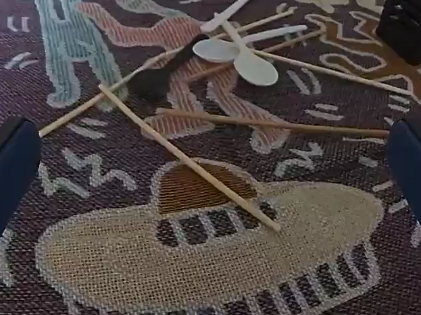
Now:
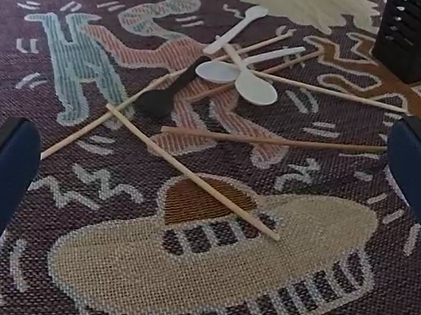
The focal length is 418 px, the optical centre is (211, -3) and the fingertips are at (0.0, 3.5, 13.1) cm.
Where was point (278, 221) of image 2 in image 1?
[279, 210]
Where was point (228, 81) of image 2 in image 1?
[227, 61]
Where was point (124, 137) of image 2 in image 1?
[116, 119]
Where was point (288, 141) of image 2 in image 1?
[290, 124]
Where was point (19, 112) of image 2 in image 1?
[8, 94]
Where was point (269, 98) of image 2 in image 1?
[269, 78]
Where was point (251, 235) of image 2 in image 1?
[250, 226]
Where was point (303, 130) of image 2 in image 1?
[304, 112]
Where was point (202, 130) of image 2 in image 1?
[199, 112]
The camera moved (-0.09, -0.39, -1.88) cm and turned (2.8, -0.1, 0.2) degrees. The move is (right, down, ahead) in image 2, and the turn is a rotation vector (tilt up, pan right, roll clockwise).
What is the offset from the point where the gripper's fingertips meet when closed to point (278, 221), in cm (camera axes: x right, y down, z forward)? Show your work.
Match in image 1: (279, 210)
Lens distortion: too large to triangulate
Depth ≈ 25.7 cm
Right of the camera ≈ 4.6 cm
Down from the camera ≈ 15.5 cm
From the fingertips = (right, down, depth) − fingertips = (4.6, 15.5, 25.7) − (0.0, 3.5, 13.1) = (4.6, 12.0, 12.6) cm
If I closed now, would that point be between the fingertips? no
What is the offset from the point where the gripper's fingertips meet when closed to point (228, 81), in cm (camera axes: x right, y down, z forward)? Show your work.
Match in image 1: (227, 61)
Lens distortion: small
Without the rotation = (227, 61) rotated by (-2.8, 0.1, -0.2) degrees = (228, 82)
Shift in y = 82 − 81 = 1 px, too small to triangulate
Depth ≈ 38.9 cm
Right of the camera ≈ 1.6 cm
Down from the camera ≈ 8.0 cm
From the fingertips = (right, down, depth) − fingertips = (1.6, 8.0, 38.9) − (0.0, 3.5, 13.1) = (1.6, 4.5, 25.8) cm
If I closed now, would that point be between the fingertips? no
